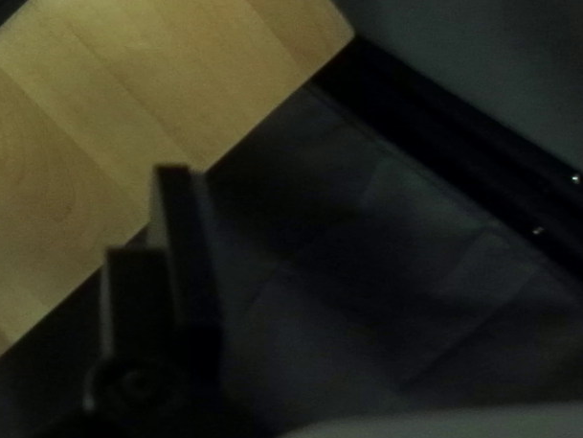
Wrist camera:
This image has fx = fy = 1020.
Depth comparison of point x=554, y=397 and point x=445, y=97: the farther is point x=445, y=97.
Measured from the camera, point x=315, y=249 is 75.3 centimeters away.
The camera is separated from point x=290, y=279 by 74.9 centimeters.
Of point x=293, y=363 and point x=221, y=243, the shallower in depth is point x=293, y=363.
